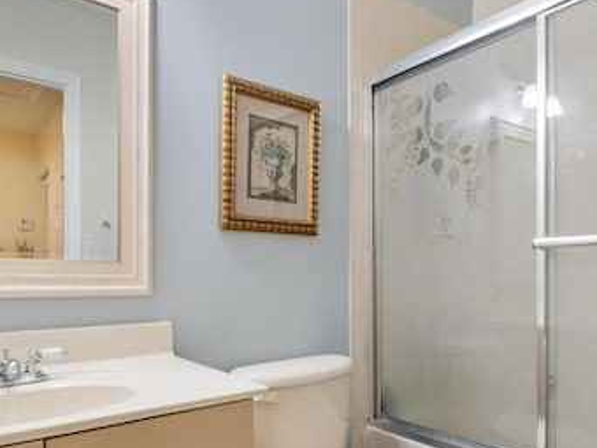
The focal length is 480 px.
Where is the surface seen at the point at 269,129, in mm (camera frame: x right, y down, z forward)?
(-92, -320, 1723)

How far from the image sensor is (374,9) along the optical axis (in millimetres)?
2090

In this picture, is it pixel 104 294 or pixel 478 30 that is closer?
pixel 104 294

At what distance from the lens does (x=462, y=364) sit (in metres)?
1.61

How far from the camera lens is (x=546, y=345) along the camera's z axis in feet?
4.40

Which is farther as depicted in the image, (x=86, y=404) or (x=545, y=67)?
(x=545, y=67)

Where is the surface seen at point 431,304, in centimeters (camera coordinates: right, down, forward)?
(50, 30, 175)

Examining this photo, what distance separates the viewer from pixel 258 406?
4.46ft

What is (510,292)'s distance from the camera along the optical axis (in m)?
1.47

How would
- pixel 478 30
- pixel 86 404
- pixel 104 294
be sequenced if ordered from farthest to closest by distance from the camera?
pixel 478 30 → pixel 104 294 → pixel 86 404

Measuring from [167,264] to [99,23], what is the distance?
69 centimetres

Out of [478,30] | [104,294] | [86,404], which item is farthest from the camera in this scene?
[478,30]

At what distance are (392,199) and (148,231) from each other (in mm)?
952

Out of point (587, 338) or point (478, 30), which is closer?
point (587, 338)

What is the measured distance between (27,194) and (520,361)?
57.9 inches

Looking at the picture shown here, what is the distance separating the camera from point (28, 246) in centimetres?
129

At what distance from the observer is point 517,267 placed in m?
1.46

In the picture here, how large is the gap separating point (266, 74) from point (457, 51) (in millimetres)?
677

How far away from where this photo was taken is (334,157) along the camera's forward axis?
1901mm

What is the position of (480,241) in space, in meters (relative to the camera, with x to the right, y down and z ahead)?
(0.62, 0.06, 1.58)

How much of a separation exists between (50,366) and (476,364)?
1277 mm

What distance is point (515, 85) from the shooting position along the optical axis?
4.99ft

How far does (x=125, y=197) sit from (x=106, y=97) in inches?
10.9
